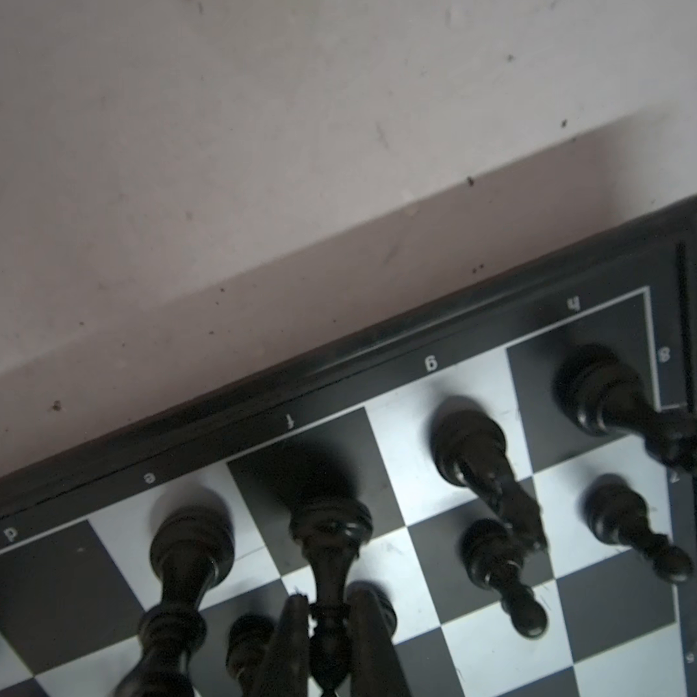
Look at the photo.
Input: Which side of the black chessman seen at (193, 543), right or left as the camera sees it, would you poke so that it slides farther from the black pawn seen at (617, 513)?
Output: right
Input: If the black chessman and the black pawn were both pushed rightward across the camera's view, which of the black chessman or the black pawn would be in the lead?
Output: the black pawn
